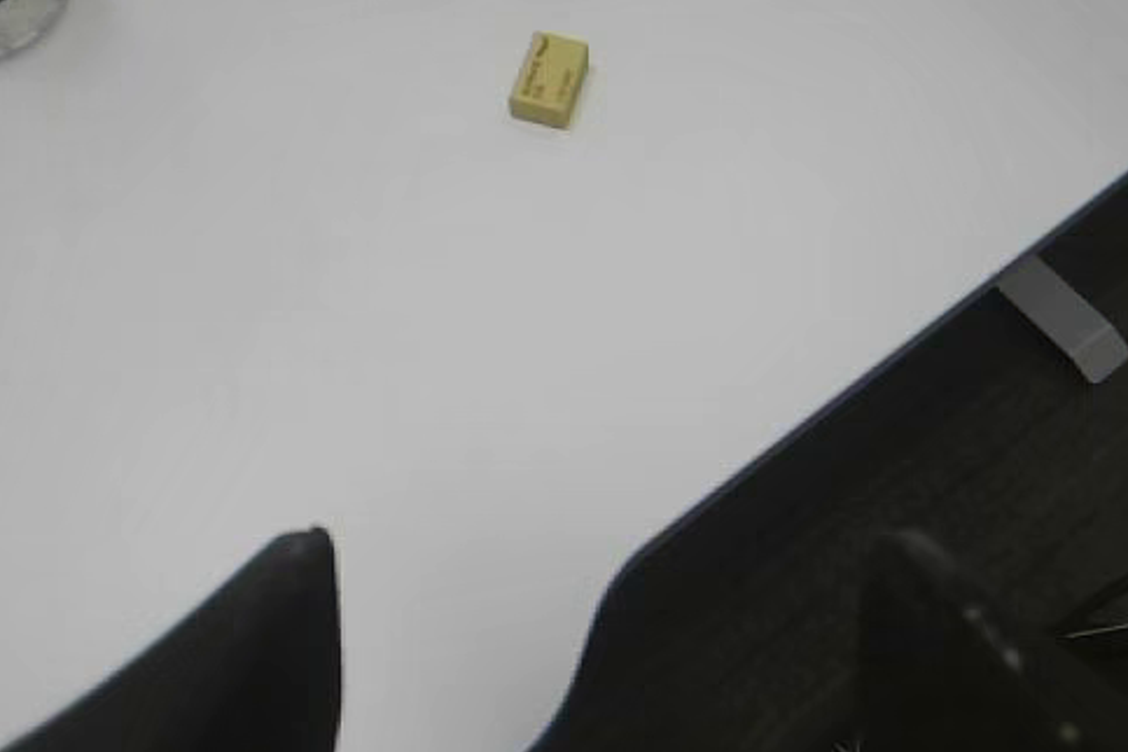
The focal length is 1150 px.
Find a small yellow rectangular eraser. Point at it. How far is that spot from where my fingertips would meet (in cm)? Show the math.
Where the fingertips would meet: pixel (592, 613), depth: about 12.0 cm
Small yellow rectangular eraser: pixel (547, 92), depth: about 39.9 cm
Ahead = object depth - fingertip depth = 39.9 - 12.0 = 27.9 cm
Right of the fingertips: about -1.1 cm
Down from the fingertips: about -10.8 cm
Straight-line distance = sqrt(ahead^2 + right^2 + down^2) = sqrt(27.9^2 + (-1.1)^2 + (-10.8)^2) = 29.9 cm
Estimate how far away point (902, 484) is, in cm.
109.2
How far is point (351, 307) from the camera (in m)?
0.368
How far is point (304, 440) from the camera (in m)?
0.346
